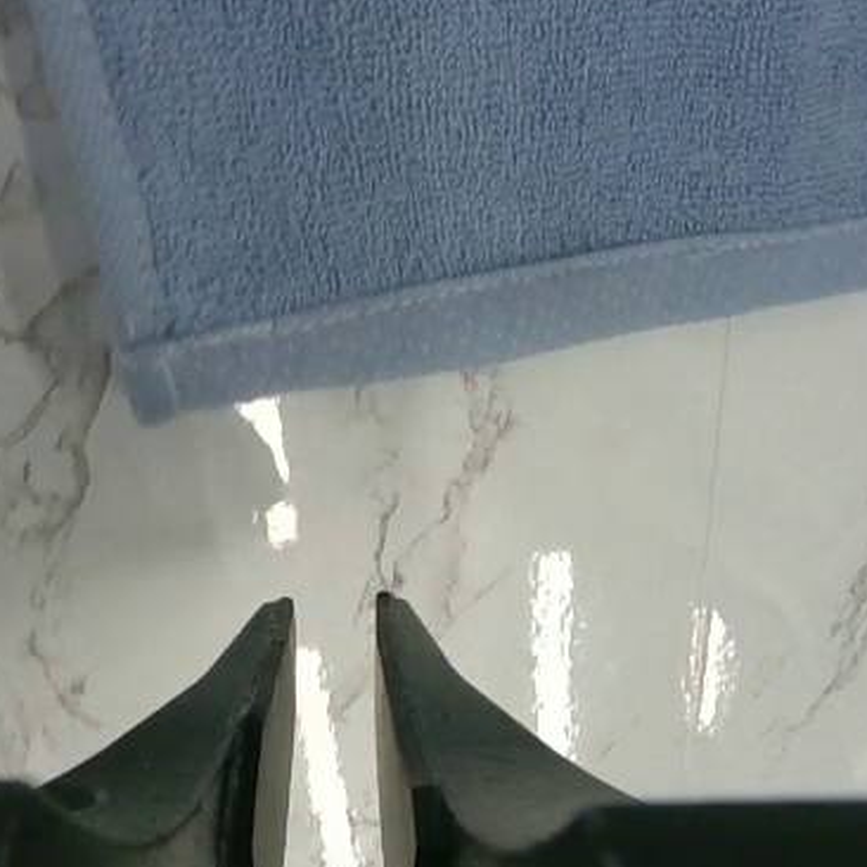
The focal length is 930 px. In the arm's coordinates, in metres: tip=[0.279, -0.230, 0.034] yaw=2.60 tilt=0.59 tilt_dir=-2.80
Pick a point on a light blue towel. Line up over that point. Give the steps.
Light blue towel: at (408, 155)
Where the gripper would land: (277, 556)
Error right in the image ≈ 0.022 m
Error up in the image ≈ 0.069 m
Image right, in the arm's axes = (cos(yaw), sin(yaw)) = (cos(2.60), sin(2.60)) = (-0.857, 0.516)
Image up, in the arm's axes = (-sin(yaw), cos(yaw)) = (-0.516, -0.857)
Move = error right × image right + error up × image up = 0.022 × (-0.857, 0.516) + 0.069 × (-0.516, -0.857) = (-0.054, -0.048) m
New position = tip + move = (0.279, -0.230) + (-0.054, -0.048) = (0.225, -0.278) m
Distance to move = √((-0.054)² + (-0.048)²) = 0.072 m
Already lined up (within 0.02 m)? 0.072 ≥ 0.02, so no
